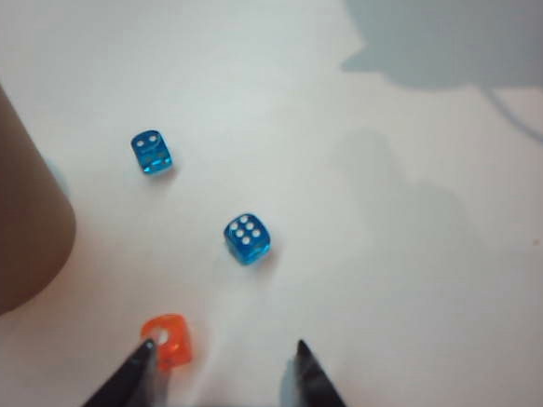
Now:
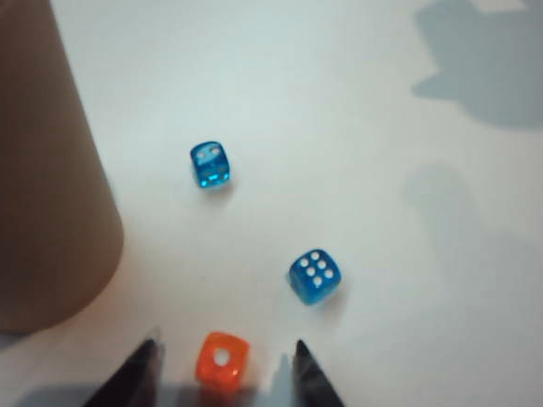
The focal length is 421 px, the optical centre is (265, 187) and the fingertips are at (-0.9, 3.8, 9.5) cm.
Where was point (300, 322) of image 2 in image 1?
[238, 282]
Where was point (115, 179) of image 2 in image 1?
[66, 175]
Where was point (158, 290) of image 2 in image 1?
[109, 269]
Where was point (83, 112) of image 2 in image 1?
[14, 112]
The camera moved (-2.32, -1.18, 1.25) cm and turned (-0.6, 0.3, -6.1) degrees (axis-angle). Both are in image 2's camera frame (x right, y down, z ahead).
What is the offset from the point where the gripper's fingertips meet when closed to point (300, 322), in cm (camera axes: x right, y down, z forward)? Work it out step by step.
Same point in image 1: (238, 282)
Lens distortion: small
Without the rotation = (238, 282) rotated by (0.6, -0.3, 6.1) degrees = (226, 274)
Disparity in x = 226 − 300 = -74 px
Pixels from centre = 226 − 265 = -39 px
Depth = (focal length × move right − pixels from centre × move ahead) / disparity = (421 × (-2.32) − (-39) × 1.25) / (-74) = (-976.72 − (-48.75)) / (-74) = -927.97 / (-74) = 12.5 cm
Right of the camera = (x − centre x) × depth / focal length = (300 − 265) × 12.5 / 421 = 1.0 cm
Down from the camera = (y − centre y) × depth / focal length = (322 − 187) × 12.5 / 421 = 4.0 cm
Offset = (right, down, depth) − fingertips = (1.0, 4.0, 12.5) − (-0.9, 3.8, 9.5) = (1.9, 0.2, 3.0) cm
If I closed now, would that point be between the fingertips? no
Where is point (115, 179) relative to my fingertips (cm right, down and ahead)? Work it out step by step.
Same point in image 1: (66, 175)
Lens distortion: small
Without the rotation = (66, 175) rotated by (0.6, -0.3, 6.1) degrees = (66, 149)
Disparity in x = 66 − 115 = -49 px
Pixels from centre = 66 − 265 = -199 px
Depth = (focal length × move right − pixels from centre × move ahead) / disparity = (421 × (-2.32) − (-199) × 1.25) / (-49) = (-976.72 − (-248.75)) / (-49) = -727.97 / (-49) = 14.9 cm
Right of the camera = (x − centre x) × depth / focal length = (115 − 265) × 14.9 / 421 = -5.3 cm
Down from the camera = (y − centre y) × depth / focal length = (179 − 187) × 14.9 / 421 = -0.3 cm
Offset = (right, down, depth) − fingertips = (-5.3, -0.3, 14.9) − (-0.9, 3.8, 9.5) = (-4.4, -4.1, 5.4) cm
If I closed now, would that point be between the fingertips? no
